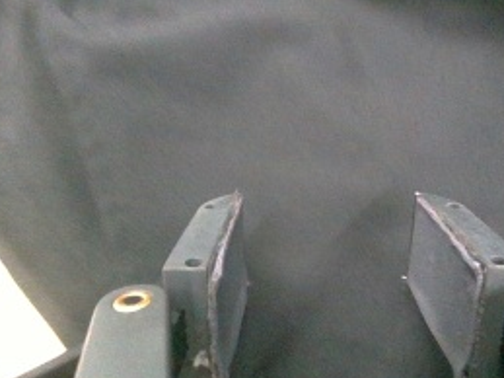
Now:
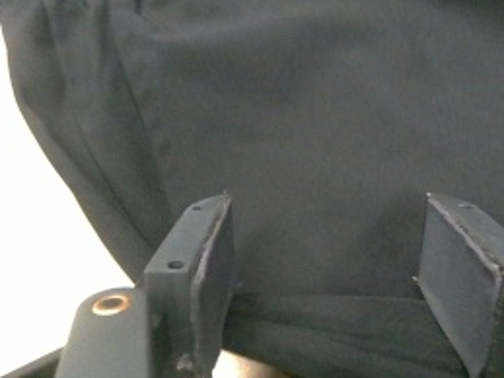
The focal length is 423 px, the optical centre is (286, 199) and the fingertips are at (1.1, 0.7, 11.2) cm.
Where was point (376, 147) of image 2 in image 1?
[319, 152]
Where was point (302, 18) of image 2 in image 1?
[236, 18]
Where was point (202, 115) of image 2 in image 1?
[134, 117]
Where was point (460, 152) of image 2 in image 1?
[398, 156]
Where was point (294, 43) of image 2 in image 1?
[229, 44]
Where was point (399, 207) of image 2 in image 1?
[356, 208]
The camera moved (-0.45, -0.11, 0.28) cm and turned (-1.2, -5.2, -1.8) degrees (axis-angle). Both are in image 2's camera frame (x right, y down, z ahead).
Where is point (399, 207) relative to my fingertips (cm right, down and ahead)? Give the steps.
In image 1: (356, 208)
Lens distortion: small
Without the rotation = (356, 208) rotated by (1.2, 5.2, 1.8) degrees = (396, 202)
Disparity in y = 202 − 207 = -5 px, too small to triangulate
Depth ≈ 11.1 cm
Right of the camera = (x − centre x) × depth ÷ focal length = (399 − 286) × 11.1 ÷ 423 = 3.0 cm
Down from the camera = (y − centre y) × depth ÷ focal length = (207 − 199) × 11.1 ÷ 423 = 0.2 cm
Offset = (right, down, depth) − fingertips = (3.0, 0.2, 11.1) − (1.1, 0.7, 11.2) = (1.9, -0.5, -0.1) cm
Between the fingers? yes
